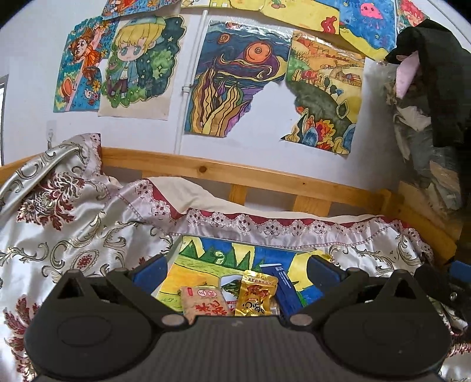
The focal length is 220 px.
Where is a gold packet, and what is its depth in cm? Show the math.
Location: (257, 287)
Edge pixels: (239, 292), (271, 298)
Span in the image = √((271 − 239)² + (298 − 292)²) = 33 px
Physical span ≈ 5.3 cm
Depth = focal length × physical span / span in the image = 220 × 5.3 / 33 = 35.3 cm
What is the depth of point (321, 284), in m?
0.116
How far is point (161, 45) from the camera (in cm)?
50.8
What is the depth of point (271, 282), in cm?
36.3
